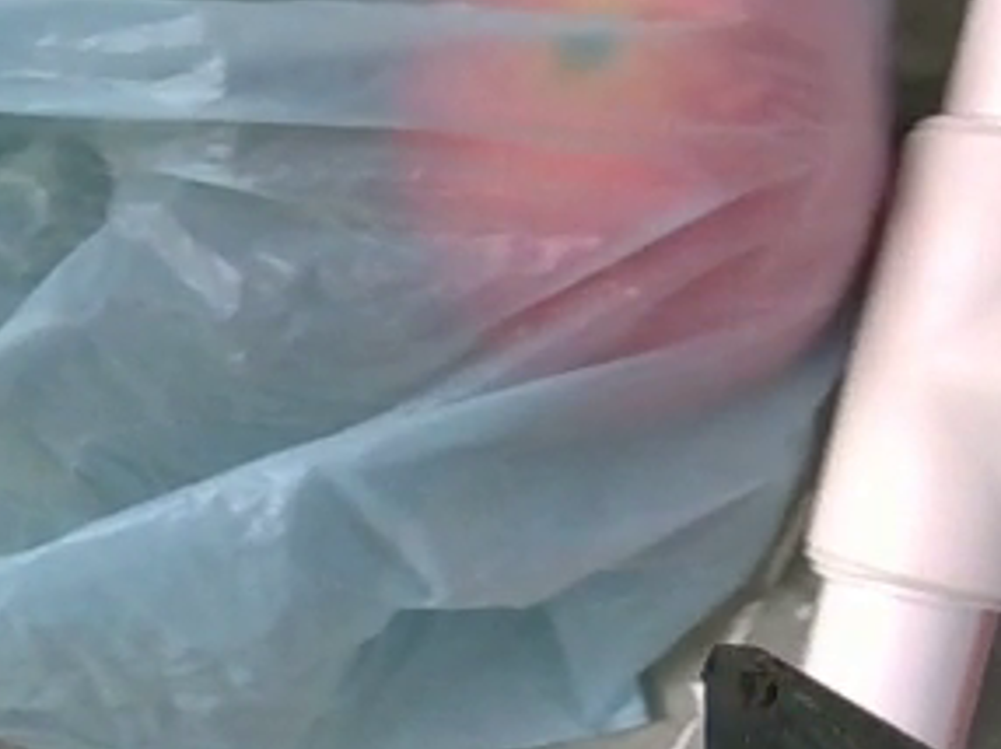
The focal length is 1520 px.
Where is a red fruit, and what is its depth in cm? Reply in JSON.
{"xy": [645, 106], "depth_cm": 20.9}
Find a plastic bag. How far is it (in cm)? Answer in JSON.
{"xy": [232, 288], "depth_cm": 21.9}
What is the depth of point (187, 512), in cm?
22.8
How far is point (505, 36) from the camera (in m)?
0.21
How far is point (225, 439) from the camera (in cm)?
22.7
